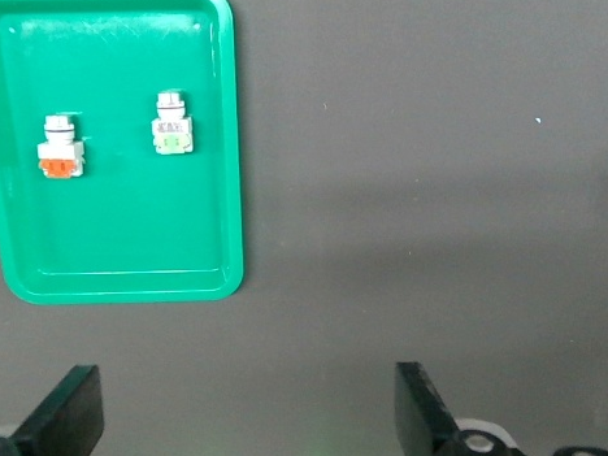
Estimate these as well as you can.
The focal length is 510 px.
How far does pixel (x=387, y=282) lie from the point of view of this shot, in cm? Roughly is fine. ~60 centimetres
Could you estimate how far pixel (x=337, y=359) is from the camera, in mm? ~632 millimetres
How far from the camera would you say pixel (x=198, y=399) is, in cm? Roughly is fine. ~64 centimetres
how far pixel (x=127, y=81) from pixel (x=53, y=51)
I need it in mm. ~79 millimetres
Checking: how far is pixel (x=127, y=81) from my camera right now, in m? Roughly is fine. ~0.51 metres
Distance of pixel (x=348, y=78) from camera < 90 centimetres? yes
